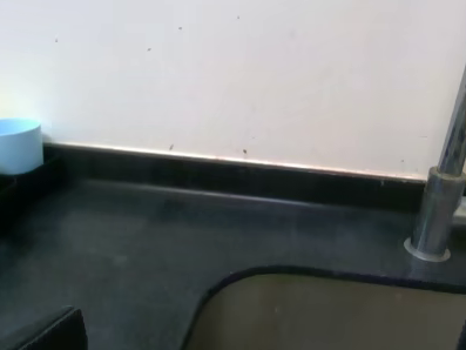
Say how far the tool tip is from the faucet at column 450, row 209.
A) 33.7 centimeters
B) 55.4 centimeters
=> A
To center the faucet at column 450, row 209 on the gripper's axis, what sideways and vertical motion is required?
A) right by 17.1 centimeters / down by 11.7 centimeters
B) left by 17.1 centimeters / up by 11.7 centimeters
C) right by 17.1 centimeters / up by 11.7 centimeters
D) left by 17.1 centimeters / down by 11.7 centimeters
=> A
